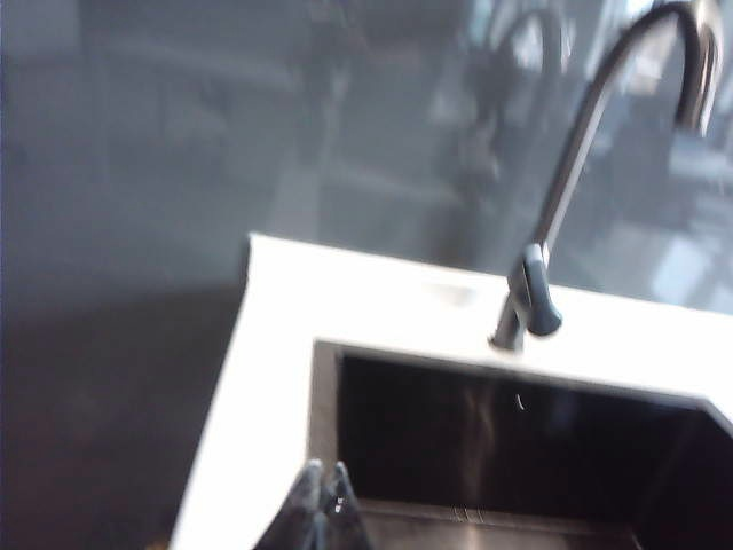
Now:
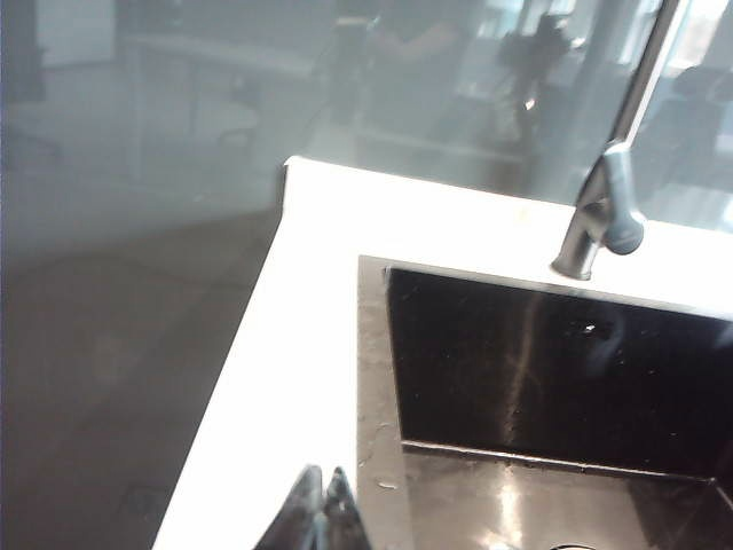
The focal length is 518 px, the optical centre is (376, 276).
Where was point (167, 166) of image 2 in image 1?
[138, 248]
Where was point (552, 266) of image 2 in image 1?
[489, 340]
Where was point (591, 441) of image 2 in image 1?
[526, 497]
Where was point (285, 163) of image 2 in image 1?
[249, 242]
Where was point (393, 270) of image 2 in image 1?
[345, 358]
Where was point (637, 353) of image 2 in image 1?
[563, 422]
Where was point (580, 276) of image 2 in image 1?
[515, 350]
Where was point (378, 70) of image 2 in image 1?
[334, 165]
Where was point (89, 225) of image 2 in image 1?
[63, 300]
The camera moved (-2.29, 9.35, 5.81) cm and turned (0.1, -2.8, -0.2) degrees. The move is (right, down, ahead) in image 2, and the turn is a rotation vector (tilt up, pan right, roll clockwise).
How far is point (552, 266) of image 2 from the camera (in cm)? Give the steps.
Same point in image 1: (489, 340)
Lens distortion: small
With the camera's turn undone = (489, 340) rotated by (-0.1, 2.8, 0.2) degrees = (516, 342)
Disparity in y = 342 - 266 = 76 px
Pixels from centre = 342 - 276 = 66 px
Depth = (focal length · move down - pixels from centre · move ahead) / disparity = (518 · 9.35 - 66 · 5.81) / 76 = (4843.3 - 383.46) / 76 = 4459.84 / 76 = 58.7 cm
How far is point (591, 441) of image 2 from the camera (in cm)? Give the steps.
Same point in image 1: (526, 497)
Lens distortion: small
With the camera's turn undone = (526, 497) rotated by (-0.1, 2.8, 0.2) degrees = (553, 502)
Disparity in y = 502 - 441 = 61 px
Pixels from centre = 502 - 276 = 226 px
Depth = (focal length · move down - pixels from centre · move ahead) / disparity = (518 · 9.35 - 226 · 5.81) / 61 = (4843.3 - 1313.06) / 61 = 3530.24 / 61 = 57.9 cm
